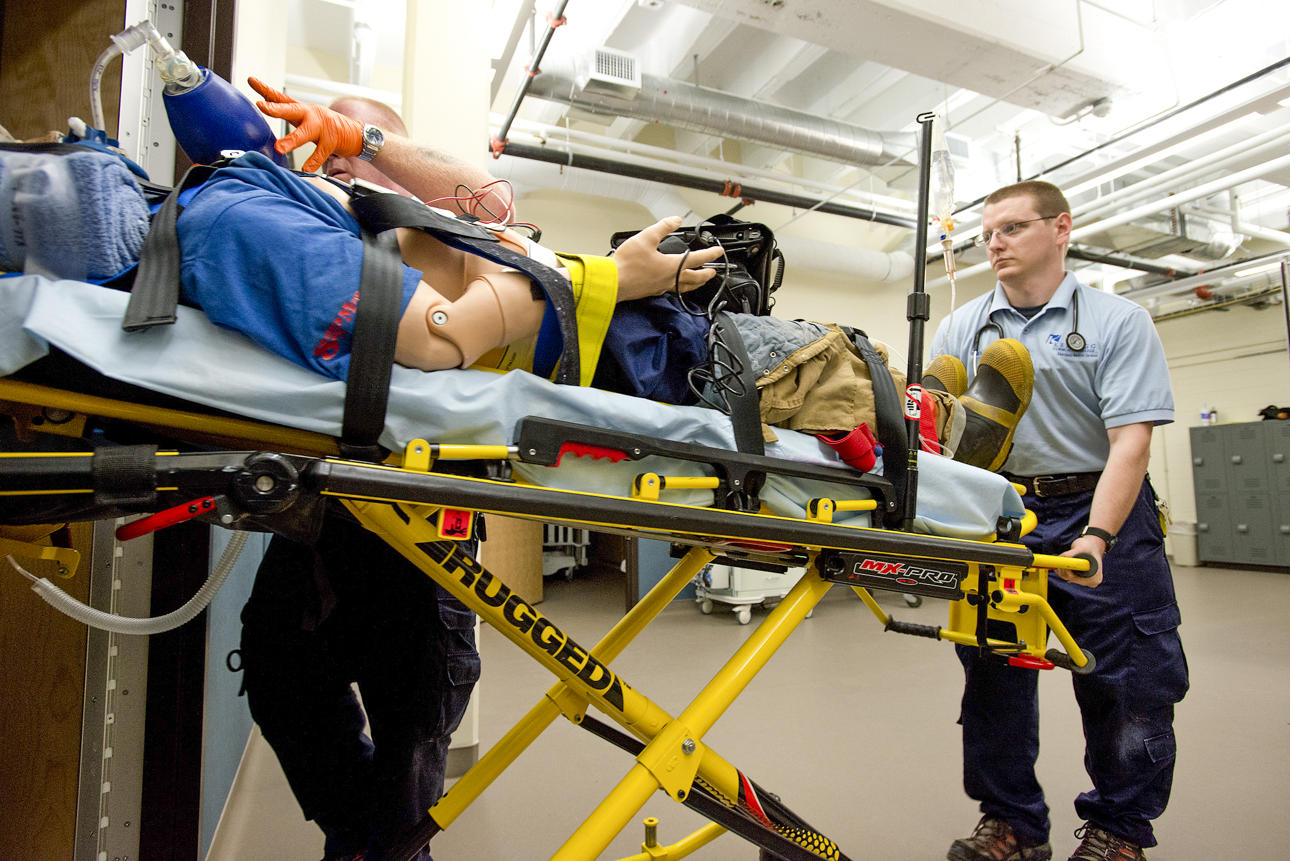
At what distance from the camera does the orange glove appear? No need to be exact. Tell me briefly.
The orange glove sits about 136 cm away.
Looking at the picture, what's the actual width of the orange glove? No need to be exact. Tell me briefly.
About 10 cm across.
